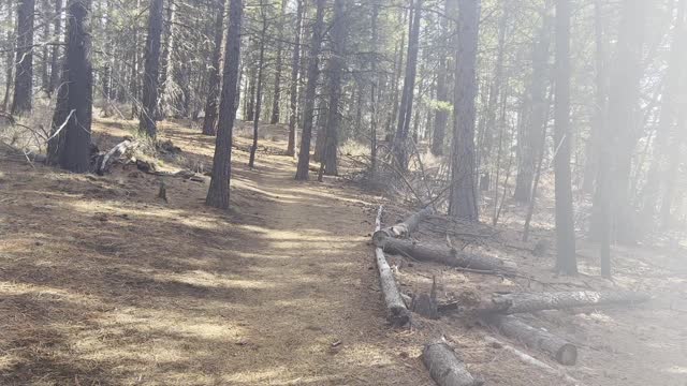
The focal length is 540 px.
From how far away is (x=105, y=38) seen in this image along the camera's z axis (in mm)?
13594

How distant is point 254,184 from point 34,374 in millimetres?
11851

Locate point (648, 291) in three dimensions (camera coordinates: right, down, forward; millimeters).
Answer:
(6487, 2086, 11461)

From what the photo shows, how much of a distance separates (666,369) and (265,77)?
2268cm

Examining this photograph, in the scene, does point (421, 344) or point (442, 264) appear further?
point (442, 264)

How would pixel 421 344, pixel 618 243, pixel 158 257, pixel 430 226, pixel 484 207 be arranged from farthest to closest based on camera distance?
pixel 484 207
pixel 618 243
pixel 430 226
pixel 158 257
pixel 421 344

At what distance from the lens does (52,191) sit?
9406mm

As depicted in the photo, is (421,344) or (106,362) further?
(421,344)

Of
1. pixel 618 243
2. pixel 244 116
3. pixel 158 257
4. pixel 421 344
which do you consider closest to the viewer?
pixel 421 344

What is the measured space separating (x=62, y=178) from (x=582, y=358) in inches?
367

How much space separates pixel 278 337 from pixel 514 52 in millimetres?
19877

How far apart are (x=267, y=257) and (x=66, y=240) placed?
3075 mm

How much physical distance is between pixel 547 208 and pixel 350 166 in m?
9.22

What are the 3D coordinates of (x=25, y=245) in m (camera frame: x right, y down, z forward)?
(-4.04, 0.66, 6.85)

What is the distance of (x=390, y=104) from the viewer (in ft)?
102

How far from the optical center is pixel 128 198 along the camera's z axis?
33.6 feet

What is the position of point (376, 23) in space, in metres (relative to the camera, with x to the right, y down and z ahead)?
(1.62, -8.44, 26.77)

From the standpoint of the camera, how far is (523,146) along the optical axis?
776 inches

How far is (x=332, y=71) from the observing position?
17781mm

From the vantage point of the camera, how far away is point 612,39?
18203mm

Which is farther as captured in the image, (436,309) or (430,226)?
(430,226)

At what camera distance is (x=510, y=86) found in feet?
74.0

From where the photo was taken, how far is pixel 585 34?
677 inches
